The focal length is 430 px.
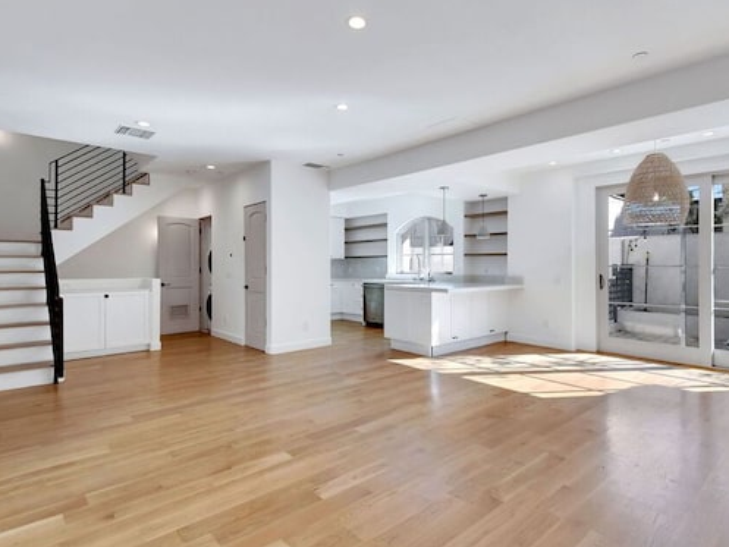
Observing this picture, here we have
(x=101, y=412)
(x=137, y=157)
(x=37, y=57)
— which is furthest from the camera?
(x=137, y=157)

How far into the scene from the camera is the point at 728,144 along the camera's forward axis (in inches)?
187

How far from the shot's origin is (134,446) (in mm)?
3094

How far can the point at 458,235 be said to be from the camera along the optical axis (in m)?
8.01

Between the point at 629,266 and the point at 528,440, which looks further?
the point at 629,266

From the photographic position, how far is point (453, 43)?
2.84 meters

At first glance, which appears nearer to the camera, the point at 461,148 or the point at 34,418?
the point at 34,418

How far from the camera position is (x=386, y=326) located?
21.3 feet

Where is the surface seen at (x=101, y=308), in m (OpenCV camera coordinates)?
(-3.49, 0.46, 5.94)

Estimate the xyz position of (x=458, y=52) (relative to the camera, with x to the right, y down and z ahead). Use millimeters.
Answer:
(662, -1552, 2954)

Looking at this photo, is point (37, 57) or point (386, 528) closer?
point (386, 528)

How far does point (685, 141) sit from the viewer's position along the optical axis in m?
4.89

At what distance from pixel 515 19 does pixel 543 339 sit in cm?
511

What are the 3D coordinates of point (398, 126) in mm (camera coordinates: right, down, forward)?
(372, -1585, 4602)

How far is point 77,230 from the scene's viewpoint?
21.7 feet

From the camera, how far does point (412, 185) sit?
631 centimetres

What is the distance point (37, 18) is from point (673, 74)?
14.3 ft

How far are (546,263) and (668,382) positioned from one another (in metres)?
2.44

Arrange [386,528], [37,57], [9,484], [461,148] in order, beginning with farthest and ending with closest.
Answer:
[461,148], [37,57], [9,484], [386,528]

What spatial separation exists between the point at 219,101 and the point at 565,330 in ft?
17.9

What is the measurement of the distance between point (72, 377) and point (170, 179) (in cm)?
361

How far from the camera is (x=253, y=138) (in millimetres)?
5097

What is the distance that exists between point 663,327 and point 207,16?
6.18 meters
